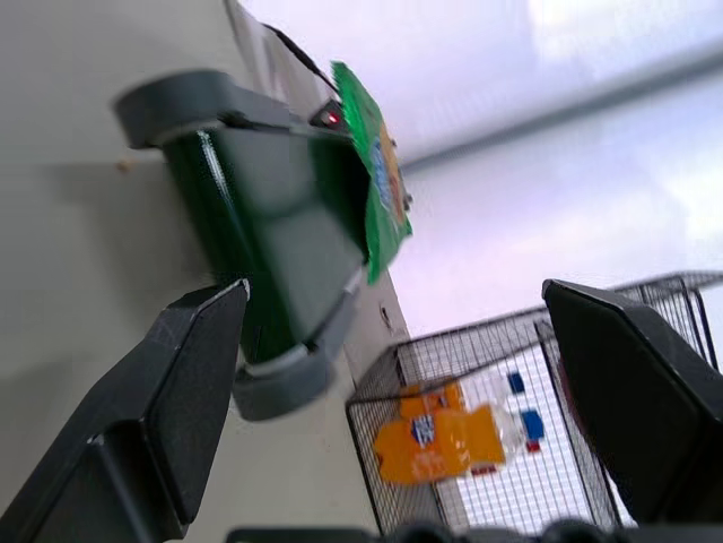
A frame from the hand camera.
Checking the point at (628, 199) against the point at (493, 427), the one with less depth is the point at (493, 427).
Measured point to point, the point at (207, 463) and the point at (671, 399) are 0.075 m apart.
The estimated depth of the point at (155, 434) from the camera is 0.060 m.
